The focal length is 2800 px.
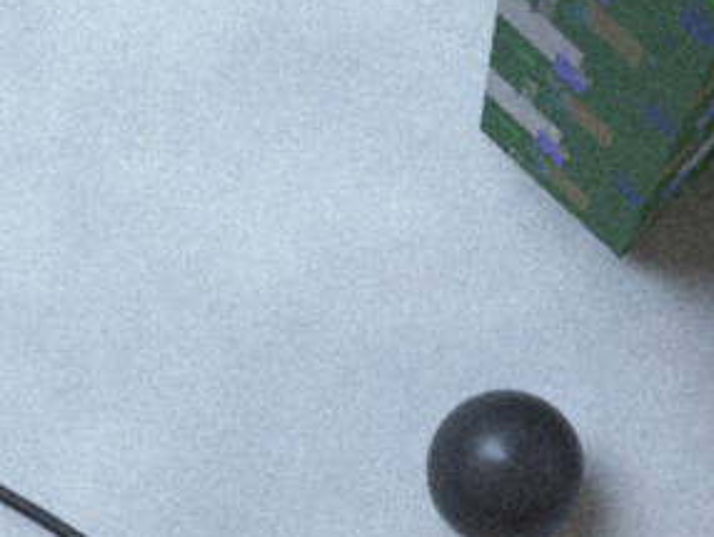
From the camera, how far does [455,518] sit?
0.737 meters

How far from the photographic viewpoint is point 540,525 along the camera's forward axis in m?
0.734

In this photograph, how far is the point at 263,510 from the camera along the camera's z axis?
769mm

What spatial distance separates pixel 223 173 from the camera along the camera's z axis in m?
0.785
